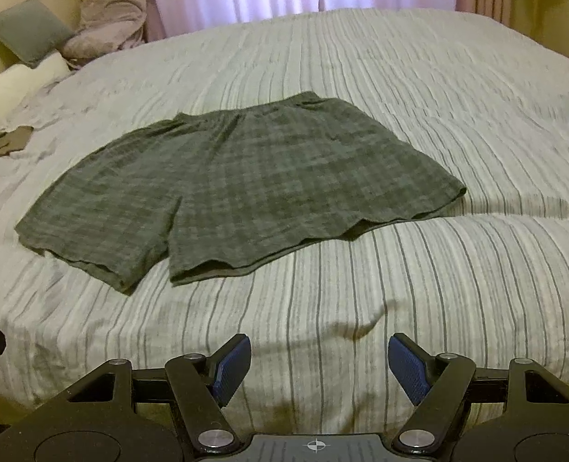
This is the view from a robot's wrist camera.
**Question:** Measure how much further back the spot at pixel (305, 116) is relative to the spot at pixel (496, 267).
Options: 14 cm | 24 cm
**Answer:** 24 cm

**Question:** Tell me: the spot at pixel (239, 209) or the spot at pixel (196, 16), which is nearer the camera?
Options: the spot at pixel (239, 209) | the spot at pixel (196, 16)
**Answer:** the spot at pixel (239, 209)

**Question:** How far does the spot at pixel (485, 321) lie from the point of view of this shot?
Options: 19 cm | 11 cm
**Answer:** 19 cm

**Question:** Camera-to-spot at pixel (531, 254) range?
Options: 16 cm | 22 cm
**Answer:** 22 cm

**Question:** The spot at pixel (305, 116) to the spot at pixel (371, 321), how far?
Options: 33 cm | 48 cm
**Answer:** 33 cm

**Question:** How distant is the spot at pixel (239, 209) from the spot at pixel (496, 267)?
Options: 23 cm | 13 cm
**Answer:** 23 cm

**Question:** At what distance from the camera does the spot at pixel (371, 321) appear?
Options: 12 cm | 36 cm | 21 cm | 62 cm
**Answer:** 21 cm

